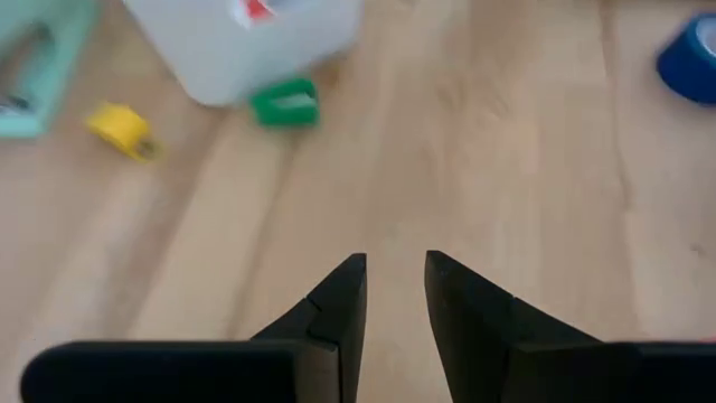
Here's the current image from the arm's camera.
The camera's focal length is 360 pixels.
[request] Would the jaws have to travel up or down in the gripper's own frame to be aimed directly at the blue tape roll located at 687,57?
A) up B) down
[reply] A) up
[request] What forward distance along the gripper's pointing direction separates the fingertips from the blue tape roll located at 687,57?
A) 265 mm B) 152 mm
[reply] B) 152 mm
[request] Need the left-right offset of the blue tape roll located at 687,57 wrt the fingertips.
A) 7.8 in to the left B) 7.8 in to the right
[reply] B) 7.8 in to the right
